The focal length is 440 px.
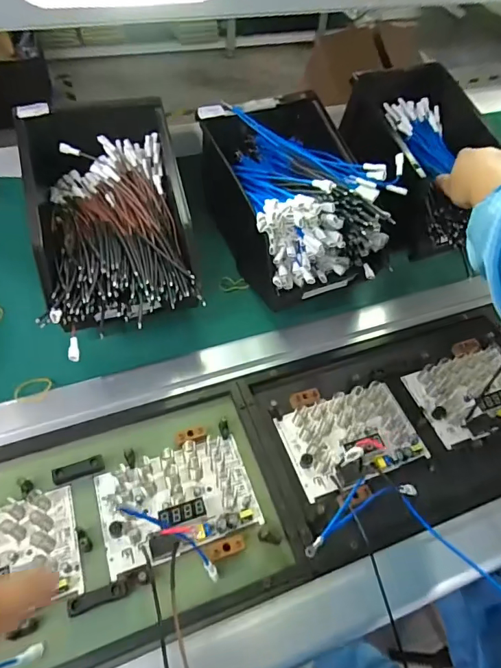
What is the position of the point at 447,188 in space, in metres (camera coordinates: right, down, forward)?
(0.229, -0.170, 0.511)

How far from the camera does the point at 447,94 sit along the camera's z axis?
0.63 meters

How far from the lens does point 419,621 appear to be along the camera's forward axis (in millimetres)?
1001

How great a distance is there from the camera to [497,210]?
1.169 feet

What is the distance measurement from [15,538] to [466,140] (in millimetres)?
717

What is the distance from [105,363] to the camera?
1.580 ft

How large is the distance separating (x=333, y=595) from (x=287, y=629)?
46mm

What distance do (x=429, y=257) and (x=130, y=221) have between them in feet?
1.25

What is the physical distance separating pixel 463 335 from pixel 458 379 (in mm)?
70

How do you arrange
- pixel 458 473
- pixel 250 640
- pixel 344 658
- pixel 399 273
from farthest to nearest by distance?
pixel 399 273
pixel 344 658
pixel 458 473
pixel 250 640

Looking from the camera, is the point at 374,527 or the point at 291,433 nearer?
the point at 374,527

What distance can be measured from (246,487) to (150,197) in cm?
34.5

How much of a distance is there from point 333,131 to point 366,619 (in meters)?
0.52

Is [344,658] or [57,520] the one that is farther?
[344,658]

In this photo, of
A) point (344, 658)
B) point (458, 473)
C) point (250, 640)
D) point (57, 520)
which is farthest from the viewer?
point (344, 658)

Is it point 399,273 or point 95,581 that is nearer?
point 95,581

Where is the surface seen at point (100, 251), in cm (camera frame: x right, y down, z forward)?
(-15.0, -8.3, 43.8)

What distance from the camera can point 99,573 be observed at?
365 mm

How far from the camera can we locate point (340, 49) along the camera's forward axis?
44.92 inches

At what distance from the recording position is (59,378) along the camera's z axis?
18.44 inches

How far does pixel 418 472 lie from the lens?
438 millimetres

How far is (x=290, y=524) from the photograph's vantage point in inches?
15.45

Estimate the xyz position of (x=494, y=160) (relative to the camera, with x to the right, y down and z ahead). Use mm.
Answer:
(265, -188, 476)
